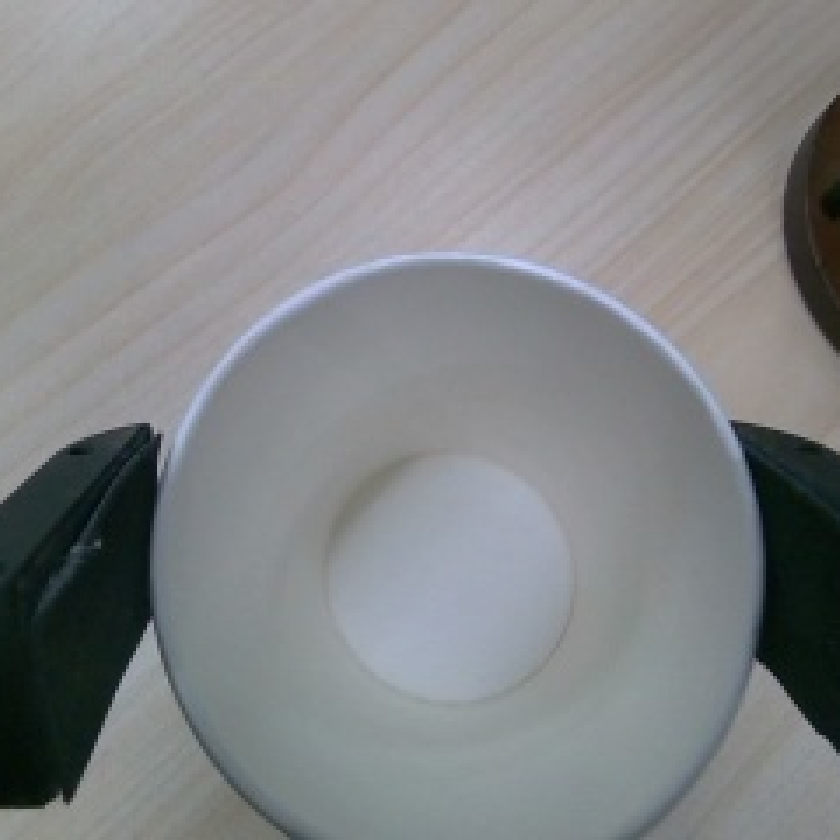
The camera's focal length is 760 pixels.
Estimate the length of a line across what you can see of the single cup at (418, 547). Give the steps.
Actual span ≈ 6.6 cm
Edge pixels: (155, 547), (761, 547)
Span in the image = 761 − 155 = 606 px
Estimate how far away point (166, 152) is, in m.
0.195
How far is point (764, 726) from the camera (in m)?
0.163
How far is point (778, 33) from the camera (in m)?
0.203
